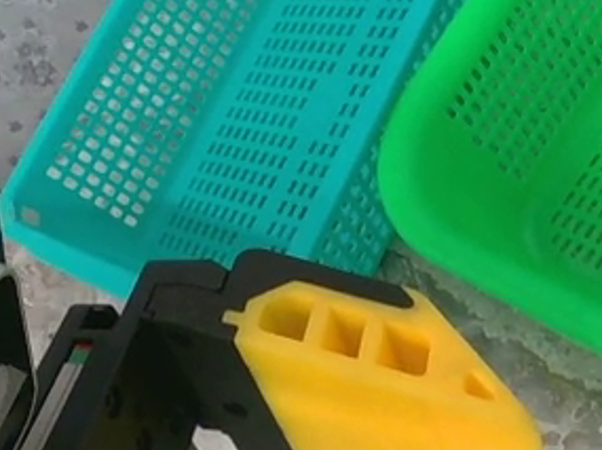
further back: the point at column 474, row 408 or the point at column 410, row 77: point at column 410, row 77
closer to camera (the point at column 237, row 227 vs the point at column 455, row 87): point at column 455, row 87
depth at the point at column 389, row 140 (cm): 39
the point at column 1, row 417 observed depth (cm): 14
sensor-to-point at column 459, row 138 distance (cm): 40
